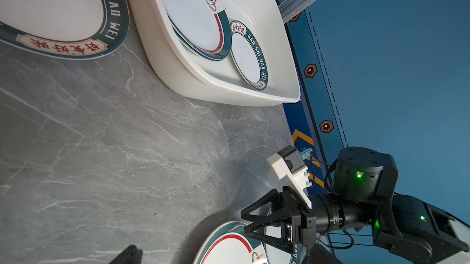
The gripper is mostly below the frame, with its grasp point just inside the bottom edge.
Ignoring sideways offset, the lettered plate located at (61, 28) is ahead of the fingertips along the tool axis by 0.175 m.
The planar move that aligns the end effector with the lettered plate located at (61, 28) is 0.180 m to the left and 0.117 m up.
